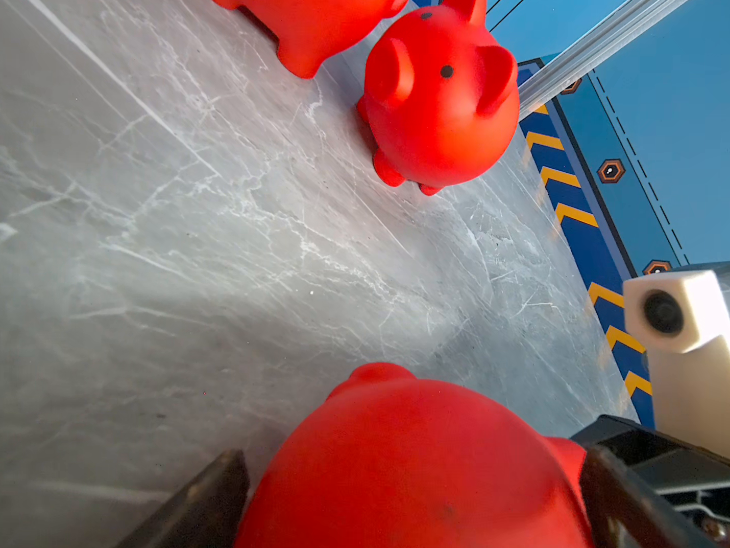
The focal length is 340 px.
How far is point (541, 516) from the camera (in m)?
0.075
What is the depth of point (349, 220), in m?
0.210
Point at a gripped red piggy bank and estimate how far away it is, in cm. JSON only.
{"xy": [439, 103], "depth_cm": 19.8}
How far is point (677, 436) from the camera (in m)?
0.174
